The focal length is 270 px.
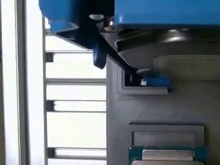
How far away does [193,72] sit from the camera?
0.135 meters

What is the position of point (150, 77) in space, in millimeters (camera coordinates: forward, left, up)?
(175, -27, 3)

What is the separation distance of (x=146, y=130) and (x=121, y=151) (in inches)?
1.07

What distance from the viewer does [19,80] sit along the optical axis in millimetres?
230

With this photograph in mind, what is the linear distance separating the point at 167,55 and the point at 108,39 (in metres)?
0.020

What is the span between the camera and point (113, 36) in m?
0.073

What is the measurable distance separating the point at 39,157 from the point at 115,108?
0.077 m

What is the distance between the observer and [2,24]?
23.0cm

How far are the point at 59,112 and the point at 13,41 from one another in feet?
0.220

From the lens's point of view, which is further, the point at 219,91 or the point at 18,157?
the point at 18,157

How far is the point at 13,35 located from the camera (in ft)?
0.750

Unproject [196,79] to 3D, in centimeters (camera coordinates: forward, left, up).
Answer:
(18.3, -6.1, 0.2)

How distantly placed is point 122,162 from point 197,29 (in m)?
0.162

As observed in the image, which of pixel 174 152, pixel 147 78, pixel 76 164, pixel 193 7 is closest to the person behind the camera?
pixel 193 7

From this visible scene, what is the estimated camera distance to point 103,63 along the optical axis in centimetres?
8.8

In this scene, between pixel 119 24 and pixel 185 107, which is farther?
pixel 185 107

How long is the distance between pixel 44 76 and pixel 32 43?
0.028m

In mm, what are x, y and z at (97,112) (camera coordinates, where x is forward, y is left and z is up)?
(217, 9, -24)

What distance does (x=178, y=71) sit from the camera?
0.133 meters

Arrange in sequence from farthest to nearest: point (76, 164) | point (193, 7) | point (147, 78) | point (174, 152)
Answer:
point (76, 164) → point (147, 78) → point (174, 152) → point (193, 7)

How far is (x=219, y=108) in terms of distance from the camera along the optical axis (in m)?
0.193

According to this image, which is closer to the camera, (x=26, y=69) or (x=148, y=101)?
(x=148, y=101)

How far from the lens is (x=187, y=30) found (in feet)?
0.198
